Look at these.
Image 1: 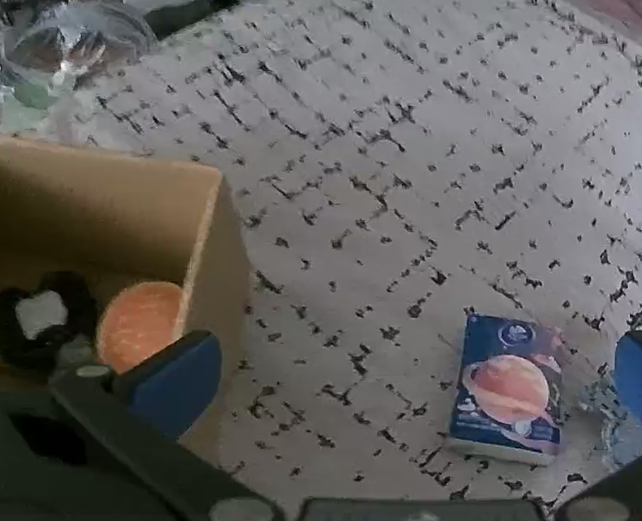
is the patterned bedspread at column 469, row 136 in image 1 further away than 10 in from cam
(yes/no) Yes.
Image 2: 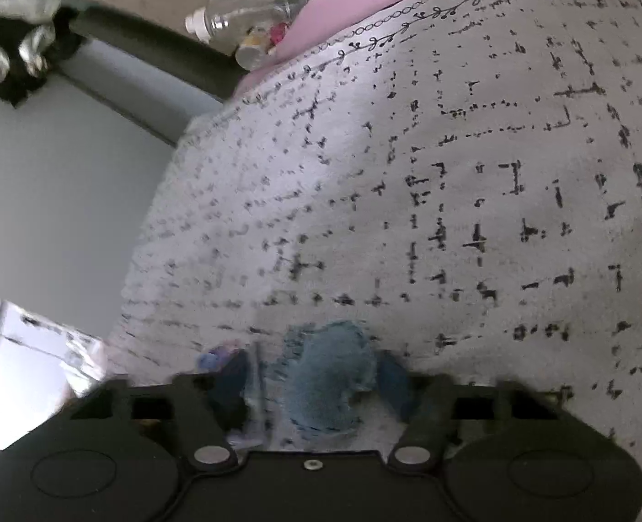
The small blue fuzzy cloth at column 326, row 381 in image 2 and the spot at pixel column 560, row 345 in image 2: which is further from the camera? It's the small blue fuzzy cloth at column 326, row 381 in image 2.
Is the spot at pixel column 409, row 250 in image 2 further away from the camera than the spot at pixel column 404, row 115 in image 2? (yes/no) No.
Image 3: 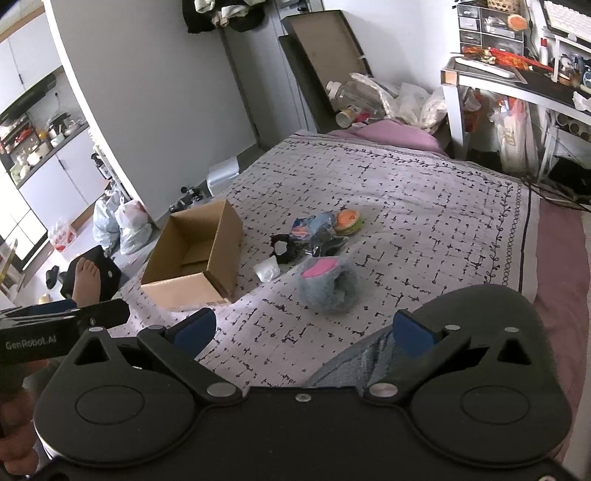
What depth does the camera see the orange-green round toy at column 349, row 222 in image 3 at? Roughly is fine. About 20 in from the camera.
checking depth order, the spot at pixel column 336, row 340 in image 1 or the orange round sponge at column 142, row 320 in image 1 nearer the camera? The orange round sponge at column 142, row 320 in image 1 is closer.
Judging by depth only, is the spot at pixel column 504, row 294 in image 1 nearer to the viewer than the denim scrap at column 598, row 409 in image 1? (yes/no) No.
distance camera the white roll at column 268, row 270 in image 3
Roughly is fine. About 18 in.
